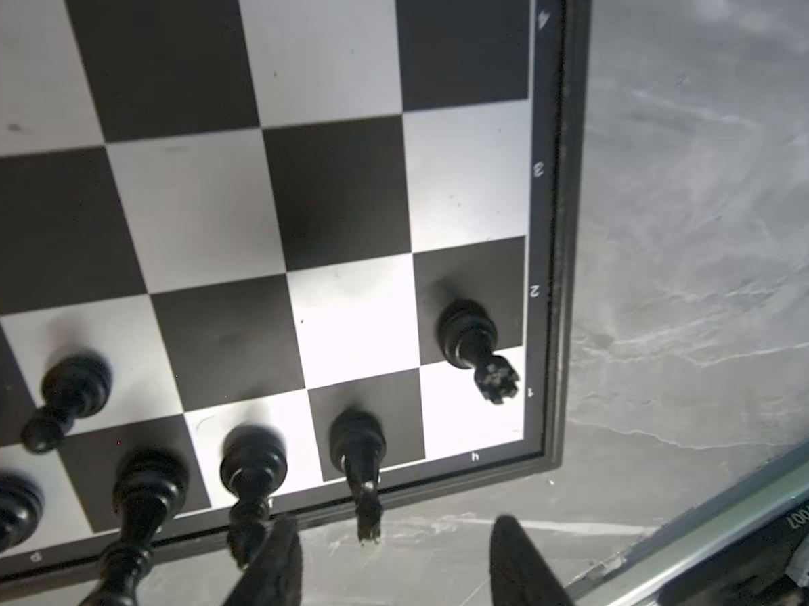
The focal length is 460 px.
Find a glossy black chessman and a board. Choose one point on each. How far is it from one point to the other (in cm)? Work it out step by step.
Glossy black chessman: at (78, 381), depth ≈ 11.7 cm
Board: at (181, 132), depth ≈ 10.9 cm
Gap in the image plane ≈ 6.5 cm
Depth gap = 11.7 - 10.9 = 0.8 cm
Straight-line distance = √(gap in the image plane² + depth gap²) = √(6.5² + 0.8²) = 6.5 cm
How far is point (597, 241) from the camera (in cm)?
16.6
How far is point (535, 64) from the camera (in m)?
0.12
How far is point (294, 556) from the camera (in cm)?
8.8
